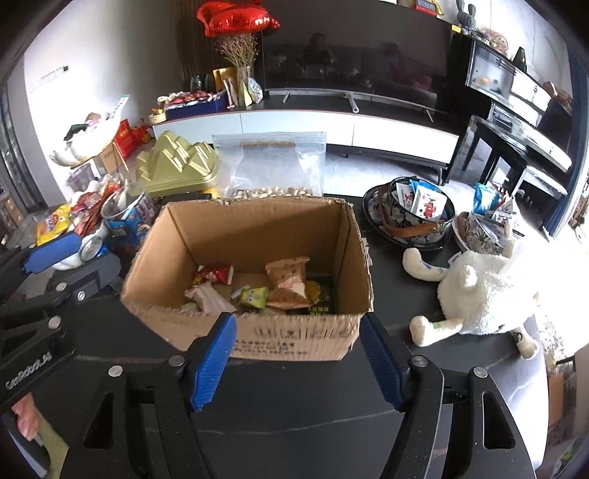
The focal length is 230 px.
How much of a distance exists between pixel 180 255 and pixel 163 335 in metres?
0.122

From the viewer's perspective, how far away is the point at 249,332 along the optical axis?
18.6 centimetres

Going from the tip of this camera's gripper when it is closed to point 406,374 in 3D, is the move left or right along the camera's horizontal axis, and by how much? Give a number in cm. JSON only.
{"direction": "right", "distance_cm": 3.9}

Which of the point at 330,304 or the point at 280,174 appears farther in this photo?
the point at 280,174

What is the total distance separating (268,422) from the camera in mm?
229

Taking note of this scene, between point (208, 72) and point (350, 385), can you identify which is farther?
point (208, 72)

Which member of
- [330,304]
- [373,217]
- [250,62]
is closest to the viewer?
[330,304]

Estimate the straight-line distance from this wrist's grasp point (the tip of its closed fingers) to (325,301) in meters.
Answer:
0.195

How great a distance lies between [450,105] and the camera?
1.019 metres

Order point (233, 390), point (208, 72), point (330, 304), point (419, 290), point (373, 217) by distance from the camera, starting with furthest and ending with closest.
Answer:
point (208, 72)
point (373, 217)
point (419, 290)
point (330, 304)
point (233, 390)

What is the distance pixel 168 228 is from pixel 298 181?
24.4cm

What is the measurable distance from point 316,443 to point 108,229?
465 millimetres

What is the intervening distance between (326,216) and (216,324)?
0.204m

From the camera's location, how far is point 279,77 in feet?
3.679

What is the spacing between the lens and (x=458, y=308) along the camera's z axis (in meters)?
0.274

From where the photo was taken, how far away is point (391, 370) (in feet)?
0.242

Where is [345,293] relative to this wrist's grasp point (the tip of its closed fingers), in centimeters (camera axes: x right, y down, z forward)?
(5.7, 1.2, 14.4)

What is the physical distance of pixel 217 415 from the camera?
0.230 metres

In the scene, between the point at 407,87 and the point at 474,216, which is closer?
the point at 474,216

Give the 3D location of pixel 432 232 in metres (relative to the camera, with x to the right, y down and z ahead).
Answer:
(0.242, -0.038, 0.357)

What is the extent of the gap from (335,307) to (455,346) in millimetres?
218

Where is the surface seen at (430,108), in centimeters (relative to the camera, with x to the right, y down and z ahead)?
(89.6, -98.1, 111.2)

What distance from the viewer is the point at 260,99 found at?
46.58 inches

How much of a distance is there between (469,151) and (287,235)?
201.4cm

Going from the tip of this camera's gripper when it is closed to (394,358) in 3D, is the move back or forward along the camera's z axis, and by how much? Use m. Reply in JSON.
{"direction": "back", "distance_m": 0.053}

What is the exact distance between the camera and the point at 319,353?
0.779 feet

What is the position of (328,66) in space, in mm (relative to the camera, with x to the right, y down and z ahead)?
(191, -1157, 1038)
